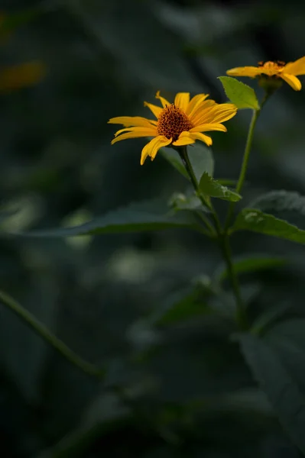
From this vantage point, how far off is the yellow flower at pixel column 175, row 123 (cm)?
41.5 cm.

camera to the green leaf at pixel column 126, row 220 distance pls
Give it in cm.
44.9 cm or so.

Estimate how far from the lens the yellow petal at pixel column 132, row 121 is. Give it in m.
About 0.420 m from the camera.

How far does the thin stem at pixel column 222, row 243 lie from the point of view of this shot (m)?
I'd estimate 0.458 m.

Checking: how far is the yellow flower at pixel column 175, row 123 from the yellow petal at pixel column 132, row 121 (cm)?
Roughly 2.2 cm.

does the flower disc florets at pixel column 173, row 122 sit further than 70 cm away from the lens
no

